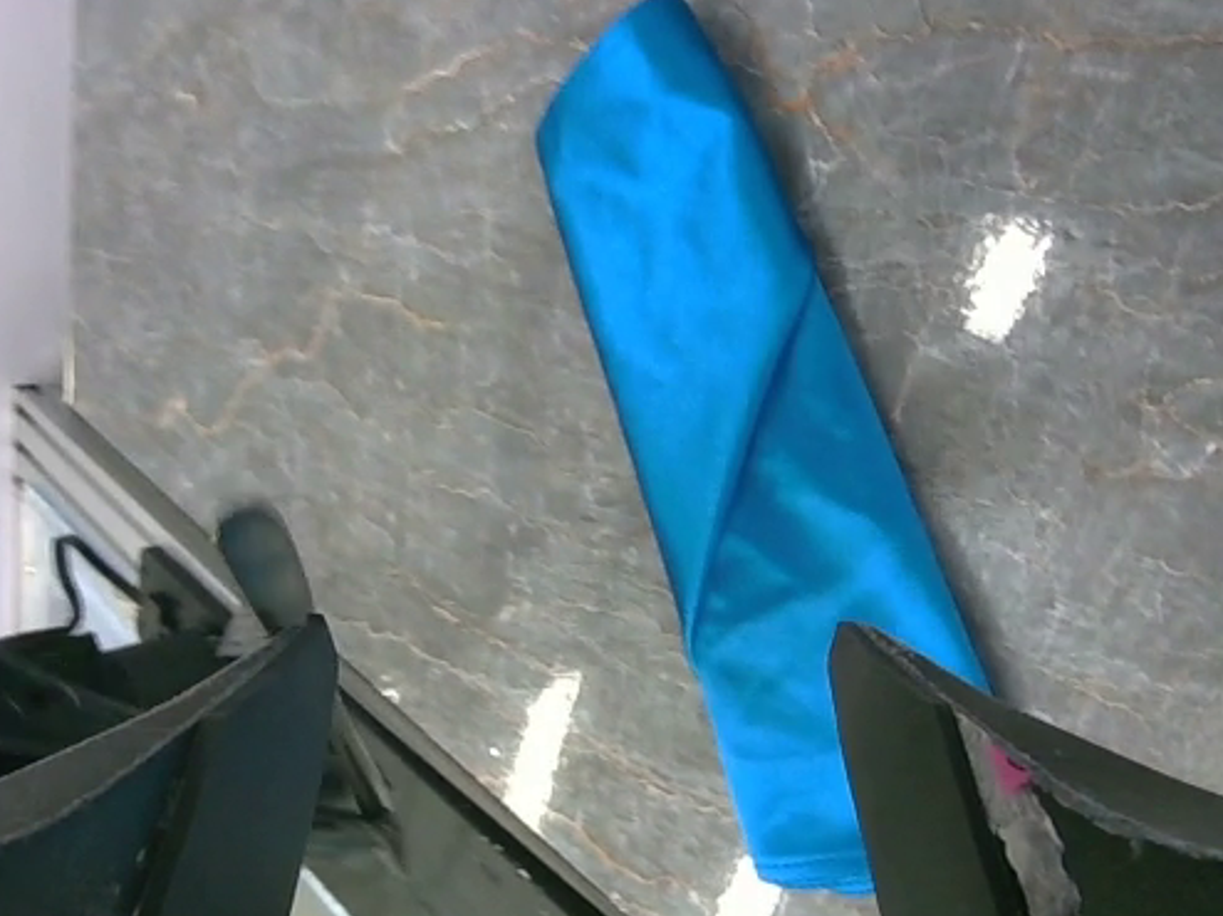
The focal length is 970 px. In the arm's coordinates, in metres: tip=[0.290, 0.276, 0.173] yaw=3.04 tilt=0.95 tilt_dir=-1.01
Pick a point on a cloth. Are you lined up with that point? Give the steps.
Cloth: pixel (788, 531)
Going straight down, the gripper lands at: (962, 509)
Offset right in the image ≈ -0.045 m
Offset up in the image ≈ -0.010 m
Image right, in the arm's axes = (cos(yaw), sin(yaw)) = (cos(3.04), sin(3.04)) = (-0.995, 0.101)
Image up, in the arm's axes = (-sin(yaw), cos(yaw)) = (-0.101, -0.995)
Move = offset right · image right + offset up · image up = -0.045 · (-0.995, 0.101) + (-0.010) · (-0.101, -0.995) = (0.046, 0.005) m
Target = tip + move = (0.290, 0.276) + (0.046, 0.005) = (0.336, 0.281) m
Distance to move = √(0.046² + 0.005²) = 0.046 m
Lined up (within 0.02 m)? 0.046 ≥ 0.02, so no
